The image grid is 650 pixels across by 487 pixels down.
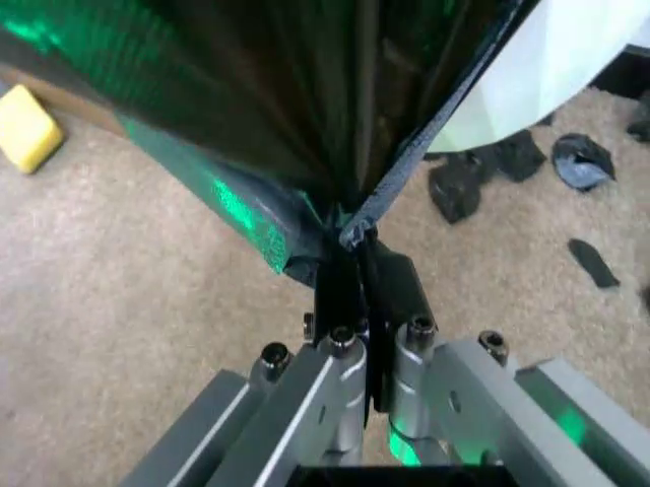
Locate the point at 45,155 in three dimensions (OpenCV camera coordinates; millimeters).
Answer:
(-409, -100, 486)

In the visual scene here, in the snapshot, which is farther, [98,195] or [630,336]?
[98,195]

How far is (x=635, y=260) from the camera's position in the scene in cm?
36.1

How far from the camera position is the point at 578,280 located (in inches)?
14.25

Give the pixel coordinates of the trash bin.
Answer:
(537, 71)

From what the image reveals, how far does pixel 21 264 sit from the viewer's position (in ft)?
1.43

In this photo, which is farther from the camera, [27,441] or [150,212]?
[150,212]

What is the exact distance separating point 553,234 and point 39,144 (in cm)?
69.3

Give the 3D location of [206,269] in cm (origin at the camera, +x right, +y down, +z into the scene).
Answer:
(-14.4, 2.2, 41.6)

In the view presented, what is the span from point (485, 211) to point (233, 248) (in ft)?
1.04

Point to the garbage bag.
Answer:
(255, 122)

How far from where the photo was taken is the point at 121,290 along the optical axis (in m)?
0.41

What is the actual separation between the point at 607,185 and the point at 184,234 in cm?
53.4

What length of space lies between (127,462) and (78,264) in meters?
0.21

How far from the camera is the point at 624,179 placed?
39.4cm

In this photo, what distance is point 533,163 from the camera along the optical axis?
415 mm

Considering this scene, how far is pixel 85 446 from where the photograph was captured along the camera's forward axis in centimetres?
35.1

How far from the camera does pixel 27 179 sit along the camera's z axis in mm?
483
